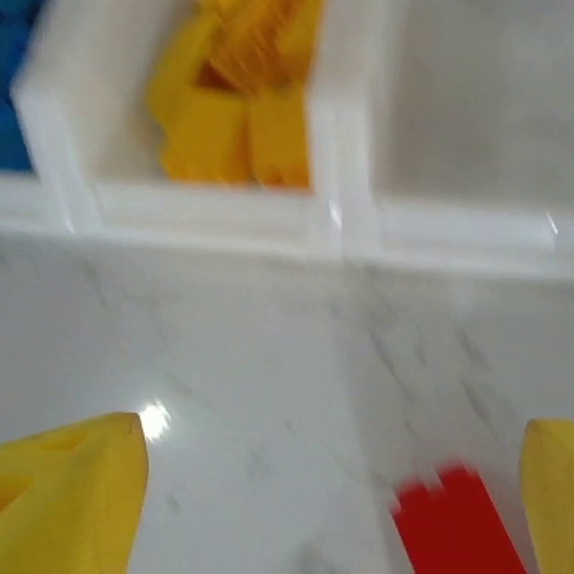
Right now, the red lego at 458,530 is 4.6 in from the gripper tips.
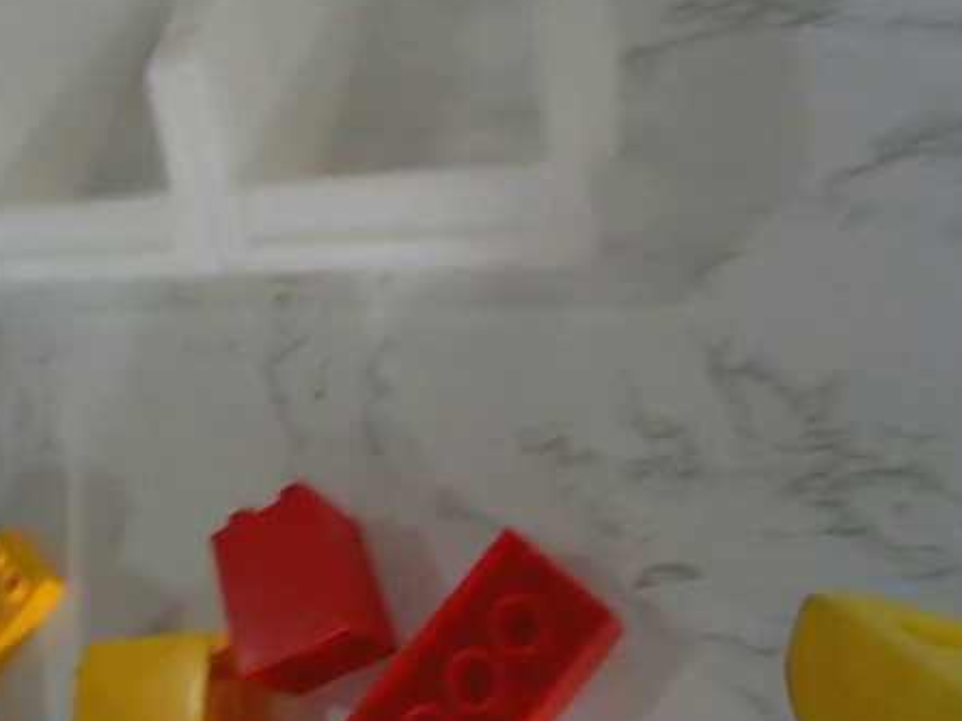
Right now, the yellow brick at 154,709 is 5.4 in from the gripper tips.
